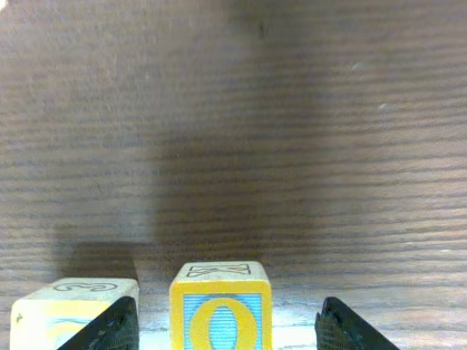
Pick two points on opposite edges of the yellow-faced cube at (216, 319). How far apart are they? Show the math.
Physical size ~ 2.8 cm
Opposite edges: (171, 320), (270, 318)
Size in the image = sqrt((270 - 171)**2 + (320 - 318)**2) = 99 px
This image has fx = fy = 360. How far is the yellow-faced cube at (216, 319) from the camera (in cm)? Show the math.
Depth = focal length * physical size / size in the image = 360 * 2.8 / 99 = 10.2 cm
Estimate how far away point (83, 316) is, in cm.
10.2
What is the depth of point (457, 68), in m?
0.134
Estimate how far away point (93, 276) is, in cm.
13.5
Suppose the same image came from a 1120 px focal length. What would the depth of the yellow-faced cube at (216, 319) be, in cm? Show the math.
Depth = focal length * physical size / size in the image = 1120 * 2.8 / 99 = 31.7 cm
